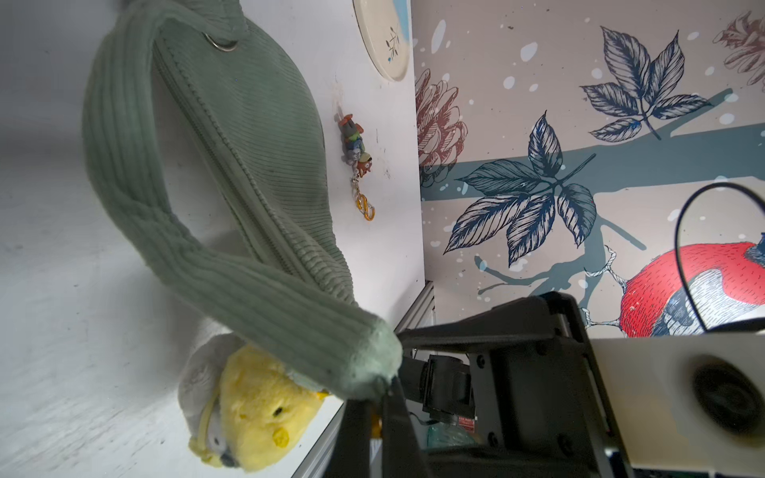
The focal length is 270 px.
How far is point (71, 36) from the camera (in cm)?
13.6
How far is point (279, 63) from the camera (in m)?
0.239
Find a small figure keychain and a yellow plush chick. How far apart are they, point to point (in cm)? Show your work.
Small figure keychain: at (356, 153), depth ≈ 36.3 cm
Yellow plush chick: at (257, 405), depth ≈ 12.5 cm
Difference in the image plane ≈ 17.8 cm
Depth difference = 36.3 − 12.5 = 23.8 cm
Distance = √(difference in the image plane² + depth difference²) = √(17.8² + 23.8²) = 29.7 cm
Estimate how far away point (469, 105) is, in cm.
64.5
